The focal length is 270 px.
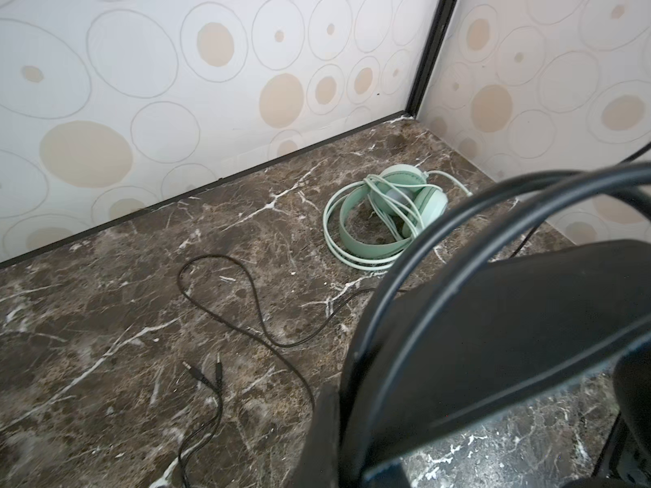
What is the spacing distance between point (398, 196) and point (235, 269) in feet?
0.990

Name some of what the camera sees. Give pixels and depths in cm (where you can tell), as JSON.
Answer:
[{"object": "mint-green headphones", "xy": [387, 211], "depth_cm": 52.2}, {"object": "thin black cord", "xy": [256, 321]}]

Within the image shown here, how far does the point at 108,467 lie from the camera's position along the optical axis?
322 millimetres

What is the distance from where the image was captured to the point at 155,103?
1.476 ft

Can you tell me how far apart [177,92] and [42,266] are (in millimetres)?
319

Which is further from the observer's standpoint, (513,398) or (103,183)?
(103,183)

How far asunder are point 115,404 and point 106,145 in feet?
1.141

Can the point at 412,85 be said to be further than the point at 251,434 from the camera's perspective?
Yes

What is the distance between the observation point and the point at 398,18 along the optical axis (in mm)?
594

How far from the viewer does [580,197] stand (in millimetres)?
59

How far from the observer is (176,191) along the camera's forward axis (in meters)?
0.564

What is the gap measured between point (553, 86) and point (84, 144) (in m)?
0.852

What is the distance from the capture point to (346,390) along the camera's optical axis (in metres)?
0.084

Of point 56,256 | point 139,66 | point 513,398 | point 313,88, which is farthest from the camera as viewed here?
point 313,88

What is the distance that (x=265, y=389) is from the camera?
14.60 inches

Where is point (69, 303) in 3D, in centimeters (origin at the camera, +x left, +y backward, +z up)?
(36.0, -42.0, -7.9)

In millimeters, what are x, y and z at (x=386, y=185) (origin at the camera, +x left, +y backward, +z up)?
(-112, -487, 98)

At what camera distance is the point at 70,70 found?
372mm
